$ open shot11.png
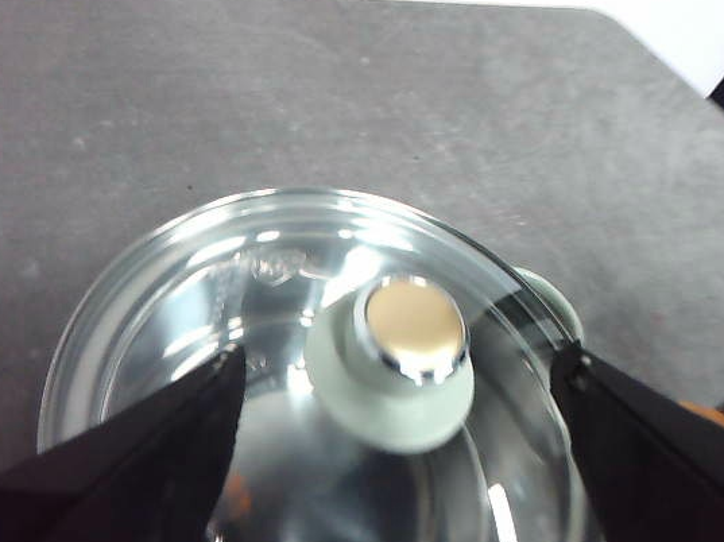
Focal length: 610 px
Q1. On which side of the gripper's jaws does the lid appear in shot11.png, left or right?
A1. left

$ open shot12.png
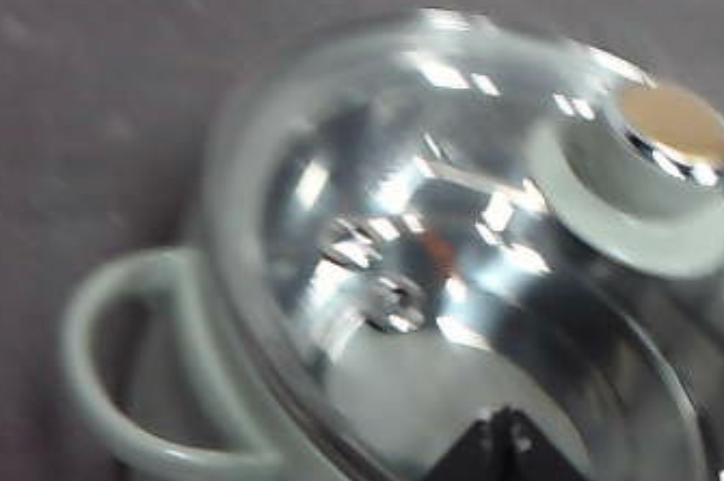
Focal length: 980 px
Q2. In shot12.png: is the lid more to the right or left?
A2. right

